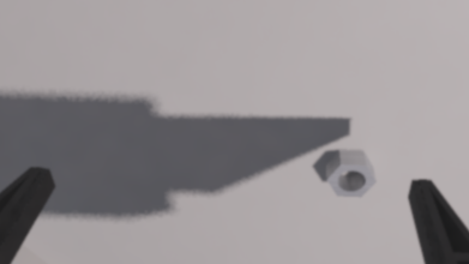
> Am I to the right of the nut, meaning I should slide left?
no
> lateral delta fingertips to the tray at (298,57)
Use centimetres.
2.0 cm to the right.
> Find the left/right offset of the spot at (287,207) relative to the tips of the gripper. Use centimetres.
About 1.6 cm to the right.
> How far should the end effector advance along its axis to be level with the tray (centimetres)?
3.5 cm along the approach axis.
